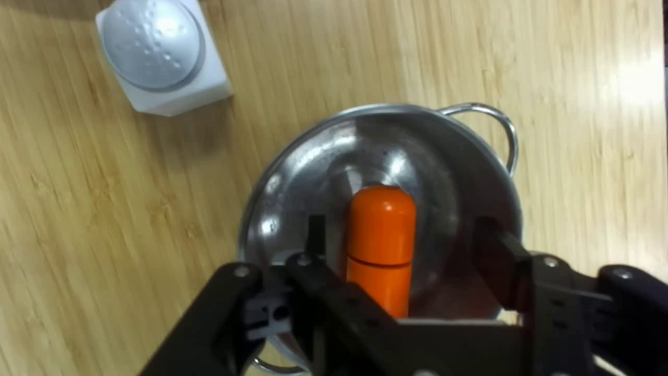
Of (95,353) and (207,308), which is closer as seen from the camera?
(207,308)

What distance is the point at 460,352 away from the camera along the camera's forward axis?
8.6 cm

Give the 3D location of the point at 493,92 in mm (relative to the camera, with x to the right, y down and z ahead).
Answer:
(88, -54, 210)

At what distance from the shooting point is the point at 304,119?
0.200 m

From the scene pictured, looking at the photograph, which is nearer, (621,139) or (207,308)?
(207,308)

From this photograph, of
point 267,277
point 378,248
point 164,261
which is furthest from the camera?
point 164,261

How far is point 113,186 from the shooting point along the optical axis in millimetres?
194

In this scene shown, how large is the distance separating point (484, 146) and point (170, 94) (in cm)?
12.3

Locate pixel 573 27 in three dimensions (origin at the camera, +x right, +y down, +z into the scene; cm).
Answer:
(13.1, -8.9, 20.9)

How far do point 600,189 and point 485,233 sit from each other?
0.402 ft

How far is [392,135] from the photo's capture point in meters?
0.189

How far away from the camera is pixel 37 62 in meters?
0.180

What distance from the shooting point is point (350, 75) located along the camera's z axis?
0.653 ft

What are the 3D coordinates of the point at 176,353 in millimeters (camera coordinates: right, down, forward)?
(-34, 35, 83)

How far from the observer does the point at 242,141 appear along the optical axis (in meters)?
0.198

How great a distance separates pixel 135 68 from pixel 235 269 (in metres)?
0.075

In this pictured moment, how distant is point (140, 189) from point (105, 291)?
5.8 cm

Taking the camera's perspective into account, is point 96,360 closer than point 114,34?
No

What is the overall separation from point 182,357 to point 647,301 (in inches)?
4.67

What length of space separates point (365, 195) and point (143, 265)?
12.3cm

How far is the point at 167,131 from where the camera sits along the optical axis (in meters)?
0.193

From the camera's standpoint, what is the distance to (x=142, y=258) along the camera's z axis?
202 mm

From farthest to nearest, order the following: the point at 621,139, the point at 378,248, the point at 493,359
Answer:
the point at 621,139, the point at 378,248, the point at 493,359
